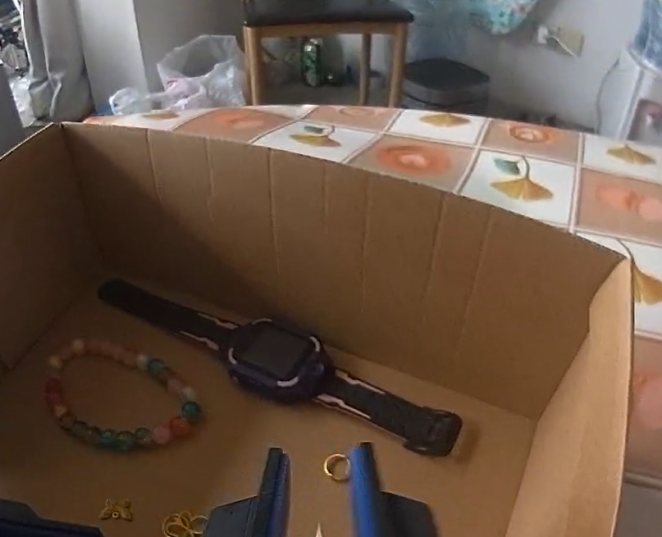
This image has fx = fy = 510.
Input: What's the depth of the point at (641, 195) in this frame in centimetres? A rough figure will do.
Output: 37 cm
Input: The point at (555, 79) vs the point at (120, 434): is the first one nearer the camera? (yes/no)
Output: No
Input: Measured from the camera, is the point at (89, 109) farther than the point at (84, 190)? (yes/no)
Output: Yes
Input: From where this photo was taken, how far away is the point at (516, 410) in centimetres? A rough figure will do.
Output: 24 cm
Input: how far is the point at (641, 195) from the point at (89, 109) in real life
(in centimetres) A rough figure will do.
Output: 175 cm
